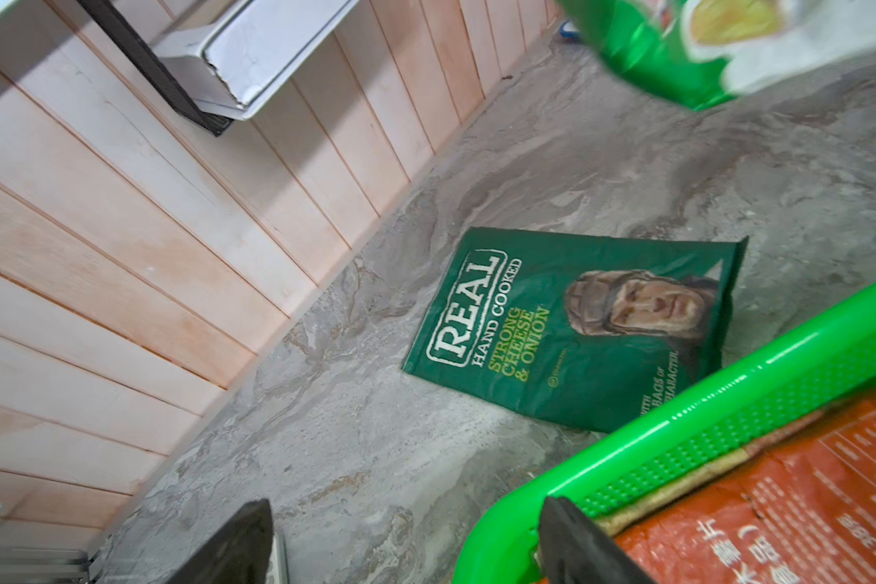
Which item is farther from the fingertips of the robot's gripper, the orange-red chip bag @ (792, 538) or the green basket @ (637, 469)?
[A] the orange-red chip bag
[B] the green basket
A
Taking the dark green bag @ (571, 329) as the fixed target, in which direction, right or left, must the orange-red chip bag @ (792, 538) travel within the frame?
[A] left
[B] right
A
The dark green bag @ (571, 329) is the goal: which vertical direction on screen gets the green basket @ (637, 469) there?
[A] up
[B] down
A
relative to the camera, is the green basket @ (637, 469) farther or closer than the dark green bag @ (571, 329)?
[A] closer
[B] farther
A
